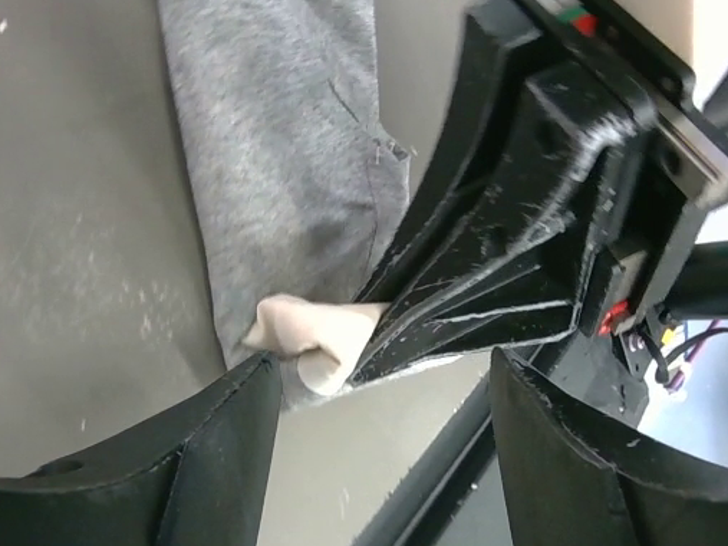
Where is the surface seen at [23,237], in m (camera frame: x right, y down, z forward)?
(-0.091, -0.009, 0.152)

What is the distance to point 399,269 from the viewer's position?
0.175 meters

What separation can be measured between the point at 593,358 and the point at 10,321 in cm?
34.6

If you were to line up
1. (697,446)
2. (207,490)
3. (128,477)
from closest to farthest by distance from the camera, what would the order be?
(128,477)
(207,490)
(697,446)

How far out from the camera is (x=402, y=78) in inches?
10.39

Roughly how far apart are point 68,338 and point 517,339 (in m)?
0.138

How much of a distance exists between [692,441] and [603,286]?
47.4 cm

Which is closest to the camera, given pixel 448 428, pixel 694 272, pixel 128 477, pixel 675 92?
pixel 128 477

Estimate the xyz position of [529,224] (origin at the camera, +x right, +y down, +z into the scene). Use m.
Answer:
(0.040, -0.012, 0.136)

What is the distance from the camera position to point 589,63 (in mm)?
116

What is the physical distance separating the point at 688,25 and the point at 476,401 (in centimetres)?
21.8

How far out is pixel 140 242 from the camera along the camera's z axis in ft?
0.571

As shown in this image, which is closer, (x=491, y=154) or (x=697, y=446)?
(x=491, y=154)

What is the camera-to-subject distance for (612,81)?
0.113 meters

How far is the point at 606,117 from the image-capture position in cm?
11.1

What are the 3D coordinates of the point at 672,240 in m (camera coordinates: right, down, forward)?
(0.081, -0.008, 0.144)

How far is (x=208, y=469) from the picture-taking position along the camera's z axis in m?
0.091

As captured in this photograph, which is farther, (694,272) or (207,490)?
(694,272)

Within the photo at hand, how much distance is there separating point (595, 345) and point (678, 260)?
0.816ft

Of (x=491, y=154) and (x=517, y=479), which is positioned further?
(x=491, y=154)

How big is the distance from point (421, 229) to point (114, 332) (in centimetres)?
9.6

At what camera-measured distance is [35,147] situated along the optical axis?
15.6 centimetres

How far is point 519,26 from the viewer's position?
12.8cm
